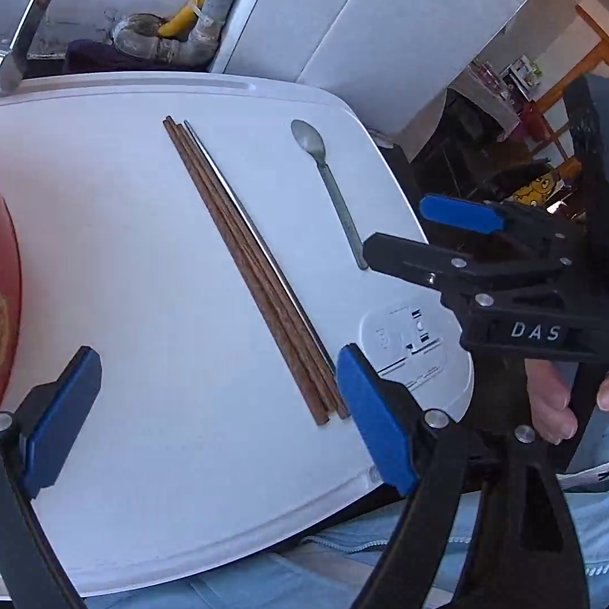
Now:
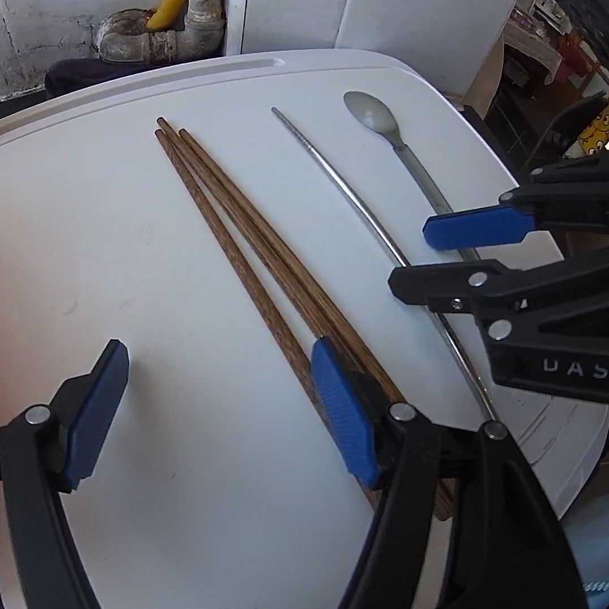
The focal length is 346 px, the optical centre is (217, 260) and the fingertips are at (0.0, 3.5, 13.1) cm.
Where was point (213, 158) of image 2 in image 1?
[202, 149]
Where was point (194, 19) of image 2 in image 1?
[197, 37]
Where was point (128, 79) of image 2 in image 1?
[141, 74]
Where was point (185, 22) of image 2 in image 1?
[189, 36]
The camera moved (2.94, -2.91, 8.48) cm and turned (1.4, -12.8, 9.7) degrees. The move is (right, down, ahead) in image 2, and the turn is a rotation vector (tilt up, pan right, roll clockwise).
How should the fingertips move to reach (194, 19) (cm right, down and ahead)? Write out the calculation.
Same point in image 1: (197, 37)
Lens distortion: too large to triangulate
Estimated depth ~ 23.8 cm
Right of the camera ~ -1.9 cm
Down from the camera ~ -20.1 cm
Offset = (right, down, depth) - fingertips = (-1.9, -20.1, 23.8) - (0.0, 3.5, 13.1) = (-1.9, -23.6, 10.7) cm
Would the fingertips close on that exact spot? no
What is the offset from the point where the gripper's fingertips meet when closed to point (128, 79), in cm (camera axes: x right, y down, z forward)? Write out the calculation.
Same point in image 1: (141, 74)
Lens distortion: too large to triangulate
Estimated depth ~ 21.9 cm
Right of the camera ~ -6.4 cm
Down from the camera ~ -13.0 cm
Offset = (right, down, depth) - fingertips = (-6.4, -13.0, 21.9) - (0.0, 3.5, 13.1) = (-6.4, -16.5, 8.8) cm
Would the fingertips close on that exact spot? no
